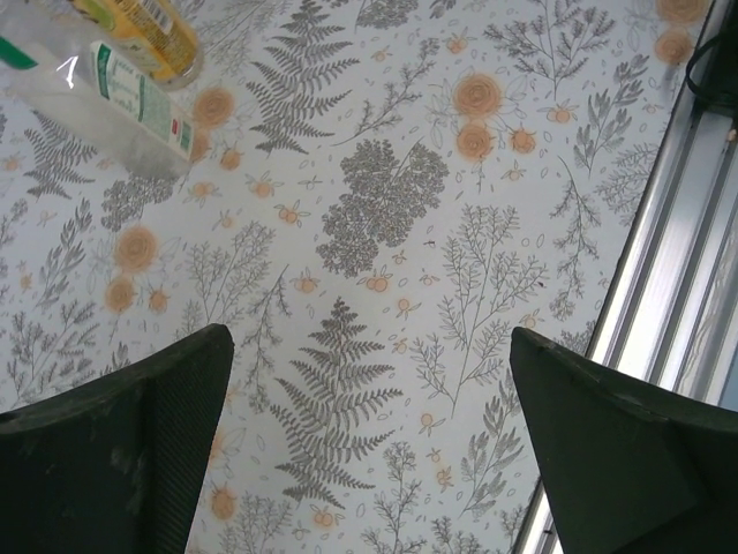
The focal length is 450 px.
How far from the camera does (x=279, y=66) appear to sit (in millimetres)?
413

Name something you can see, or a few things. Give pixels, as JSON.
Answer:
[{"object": "clear bottle", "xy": [126, 99]}]

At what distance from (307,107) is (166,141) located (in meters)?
0.12

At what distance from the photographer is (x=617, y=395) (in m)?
0.09

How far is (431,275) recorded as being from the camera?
1.180ft

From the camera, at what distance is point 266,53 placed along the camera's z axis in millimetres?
417

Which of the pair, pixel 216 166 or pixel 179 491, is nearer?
pixel 179 491

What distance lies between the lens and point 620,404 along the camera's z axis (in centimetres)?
8.4

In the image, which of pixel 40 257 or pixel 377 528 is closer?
pixel 377 528

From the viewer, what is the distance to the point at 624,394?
88 mm

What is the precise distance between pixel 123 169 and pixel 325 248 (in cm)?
21.2

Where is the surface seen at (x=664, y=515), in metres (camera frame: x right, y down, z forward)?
(0.049, 0.038, 0.072)

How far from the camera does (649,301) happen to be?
0.33 meters

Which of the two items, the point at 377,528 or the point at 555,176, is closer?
the point at 377,528

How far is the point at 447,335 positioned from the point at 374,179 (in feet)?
0.47

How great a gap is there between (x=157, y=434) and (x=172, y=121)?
1.120 feet

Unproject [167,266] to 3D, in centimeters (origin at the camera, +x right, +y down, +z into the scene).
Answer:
(-17.3, -1.0, 39.4)

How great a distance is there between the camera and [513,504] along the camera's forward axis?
323 mm
